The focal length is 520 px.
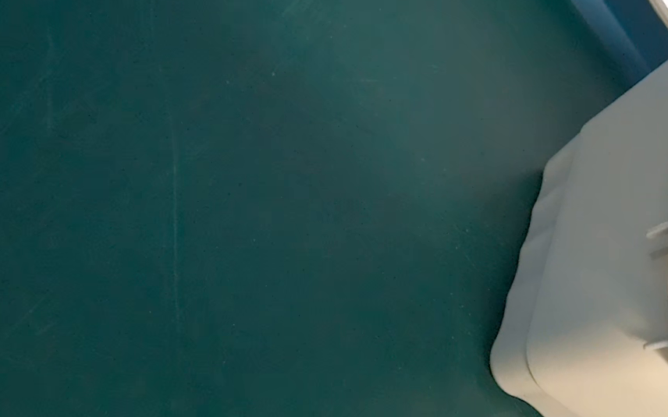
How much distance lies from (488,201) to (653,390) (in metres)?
0.15

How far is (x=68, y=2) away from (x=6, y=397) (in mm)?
138

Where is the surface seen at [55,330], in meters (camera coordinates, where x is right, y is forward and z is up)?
(-0.089, 0.205, -0.040)

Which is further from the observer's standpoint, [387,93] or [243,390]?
[387,93]

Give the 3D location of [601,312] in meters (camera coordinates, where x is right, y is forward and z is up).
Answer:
(0.109, 0.194, -0.040)

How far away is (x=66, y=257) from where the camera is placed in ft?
0.70

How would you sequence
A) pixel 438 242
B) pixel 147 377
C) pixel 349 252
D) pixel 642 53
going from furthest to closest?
pixel 642 53 → pixel 438 242 → pixel 349 252 → pixel 147 377

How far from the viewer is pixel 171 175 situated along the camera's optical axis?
0.24m

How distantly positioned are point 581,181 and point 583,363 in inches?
4.24

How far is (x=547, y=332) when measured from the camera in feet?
0.74

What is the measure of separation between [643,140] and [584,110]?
15.2 cm

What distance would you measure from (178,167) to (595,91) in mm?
308

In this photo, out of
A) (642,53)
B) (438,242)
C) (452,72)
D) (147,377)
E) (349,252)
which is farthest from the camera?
(642,53)

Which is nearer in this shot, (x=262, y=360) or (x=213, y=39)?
(x=262, y=360)

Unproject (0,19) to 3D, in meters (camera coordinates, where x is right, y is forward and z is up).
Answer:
(-0.111, 0.232, 0.060)

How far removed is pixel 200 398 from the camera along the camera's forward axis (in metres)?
0.21

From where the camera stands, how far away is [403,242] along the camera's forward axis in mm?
270

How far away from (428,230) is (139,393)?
0.15m

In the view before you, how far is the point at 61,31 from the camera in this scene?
0.784 feet

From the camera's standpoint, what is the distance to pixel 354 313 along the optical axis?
0.25 metres

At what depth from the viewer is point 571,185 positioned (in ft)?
0.91

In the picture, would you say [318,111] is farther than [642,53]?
No

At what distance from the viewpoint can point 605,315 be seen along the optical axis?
19.1 centimetres
